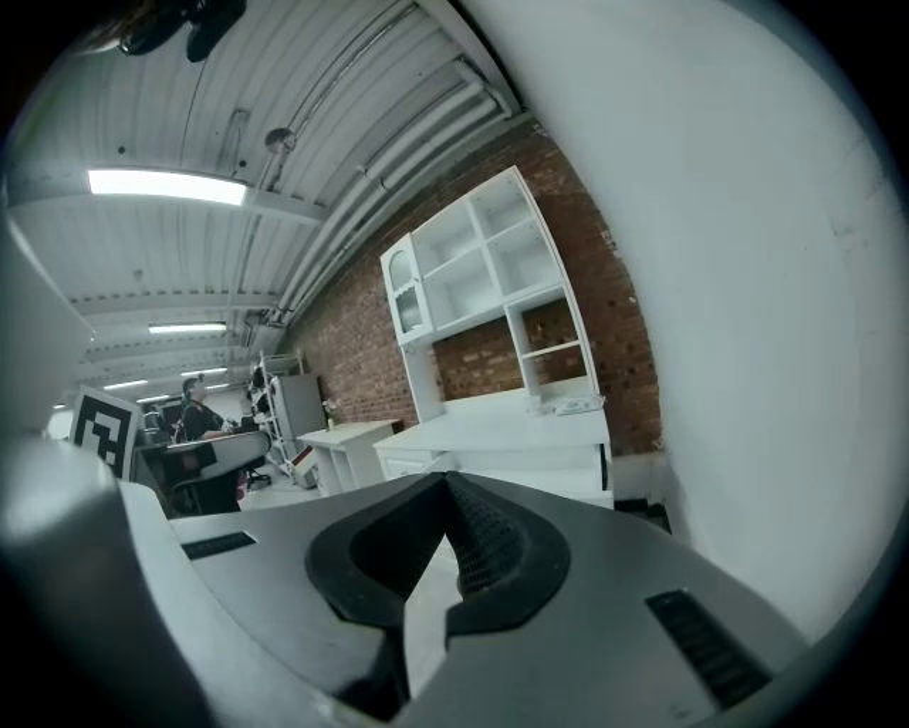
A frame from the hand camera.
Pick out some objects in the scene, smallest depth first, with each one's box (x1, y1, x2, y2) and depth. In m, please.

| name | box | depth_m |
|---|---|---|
| white desk | [375, 407, 612, 508] | 0.608 |
| white desk | [298, 421, 396, 496] | 1.481 |

